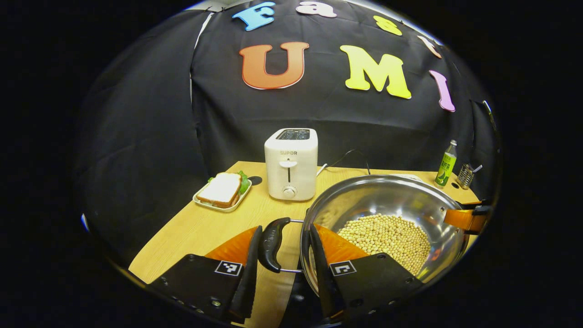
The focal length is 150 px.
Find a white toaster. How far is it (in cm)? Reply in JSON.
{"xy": [292, 144], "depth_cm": 30.3}
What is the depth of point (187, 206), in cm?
30.8
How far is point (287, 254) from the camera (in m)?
0.206
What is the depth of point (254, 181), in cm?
44.2
